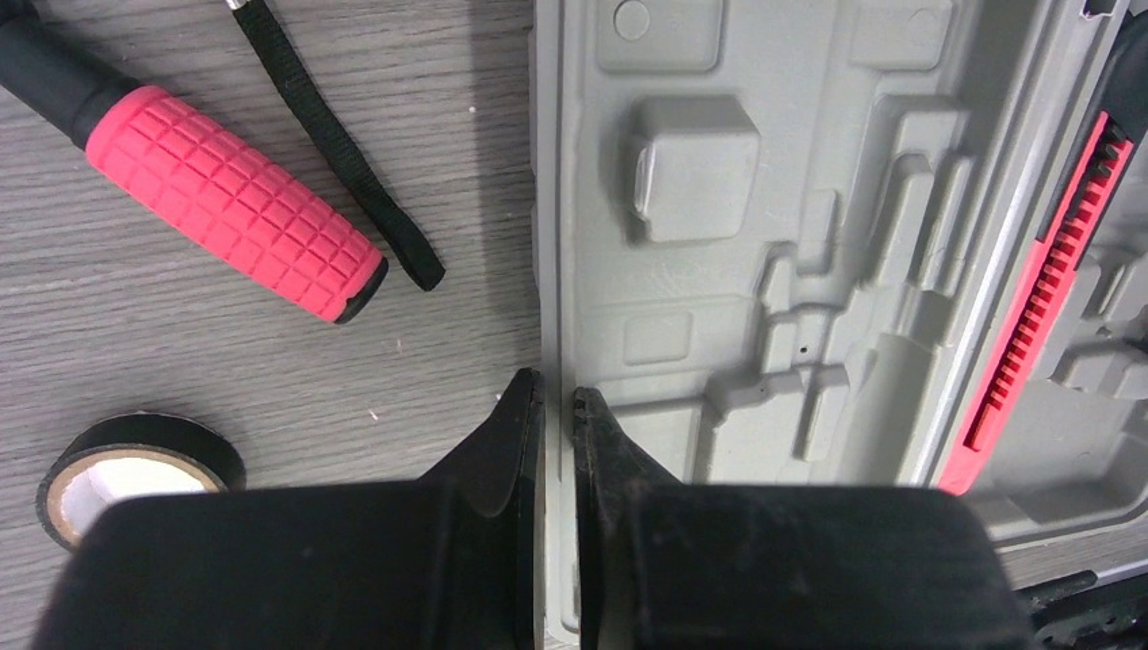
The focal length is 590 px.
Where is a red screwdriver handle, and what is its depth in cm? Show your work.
Location: (192, 172)
Edges: (206, 248), (269, 159)
Apparent size = √((269 − 206)² + (248 − 159)²) = 109 px
True size ≈ 2.1 cm
Depth = focal length × true size ÷ apparent size = 590 × 2.1 ÷ 109 = 11.4 cm
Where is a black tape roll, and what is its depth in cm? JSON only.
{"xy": [145, 454], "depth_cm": 13.9}
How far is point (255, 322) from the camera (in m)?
0.142
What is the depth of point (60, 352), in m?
0.135
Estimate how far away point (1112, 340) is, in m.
0.196
